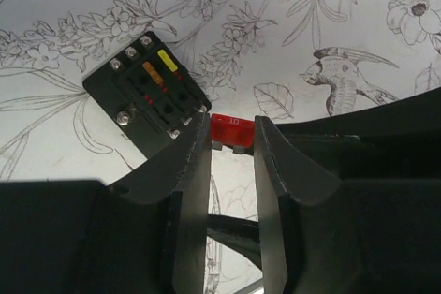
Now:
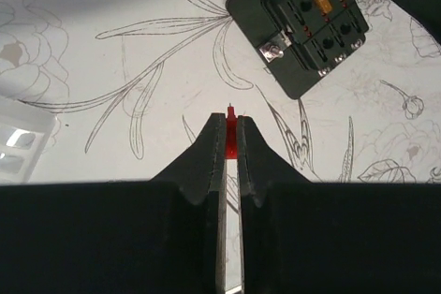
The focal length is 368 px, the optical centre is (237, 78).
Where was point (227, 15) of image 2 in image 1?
[84, 92]
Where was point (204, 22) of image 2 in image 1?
[64, 98]
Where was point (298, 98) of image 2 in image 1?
hidden
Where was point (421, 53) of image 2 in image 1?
[270, 116]
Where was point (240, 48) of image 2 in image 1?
[98, 118]
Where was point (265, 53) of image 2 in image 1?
[119, 121]
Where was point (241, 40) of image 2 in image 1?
[98, 112]
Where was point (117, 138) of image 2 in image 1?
out of view
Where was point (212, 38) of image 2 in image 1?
[72, 111]
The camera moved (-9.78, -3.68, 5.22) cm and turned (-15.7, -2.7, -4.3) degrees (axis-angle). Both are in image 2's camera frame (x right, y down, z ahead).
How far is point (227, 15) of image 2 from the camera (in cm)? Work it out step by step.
Match in image 1: (84, 92)
Lens distortion: small
Without the rotation = (84, 92) rotated by (15.7, 2.7, 4.3) degrees = (103, -21)
Parallax in x = 103 − 227 = -124 px
Pixels from centre = 103 − 237 = -134 px
Depth = (focal length × move right − pixels from centre × move ahead) / parallax = (368 × (-9.78) − (-134) × 5.22) / (-124) = (-3599.04 − (-699.48)) / (-124) = -2899.56 / (-124) = 23.4 cm
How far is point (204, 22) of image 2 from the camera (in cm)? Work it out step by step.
Match in image 1: (64, 98)
Lens distortion: small
Without the rotation = (64, 98) rotated by (15.7, 2.7, 4.3) degrees = (83, -16)
Parallax in x = 83 − 204 = -121 px
Pixels from centre = 83 − 237 = -154 px
Depth = (focal length × move right − pixels from centre × move ahead) / parallax = (368 × (-9.78) − (-154) × 5.22) / (-121) = (-3599.04 − (-803.88)) / (-121) = -2795.16 / (-121) = 23.1 cm
